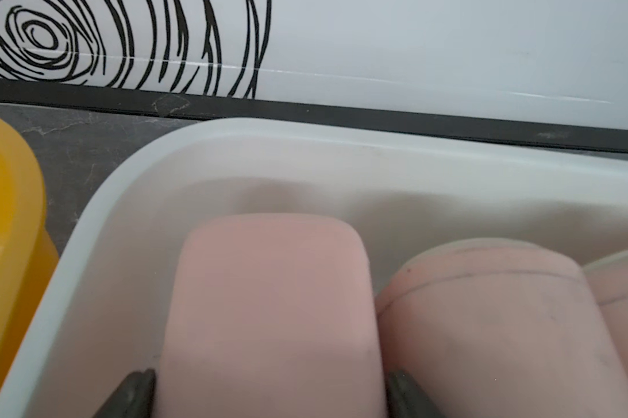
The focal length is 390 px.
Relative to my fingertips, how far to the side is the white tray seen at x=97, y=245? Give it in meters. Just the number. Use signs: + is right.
-0.051
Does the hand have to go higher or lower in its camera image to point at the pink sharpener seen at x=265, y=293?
up
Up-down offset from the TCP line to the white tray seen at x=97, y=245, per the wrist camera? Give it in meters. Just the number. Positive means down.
-0.019
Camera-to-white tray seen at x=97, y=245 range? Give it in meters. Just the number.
0.113
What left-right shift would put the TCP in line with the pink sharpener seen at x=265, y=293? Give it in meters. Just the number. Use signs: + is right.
-0.001
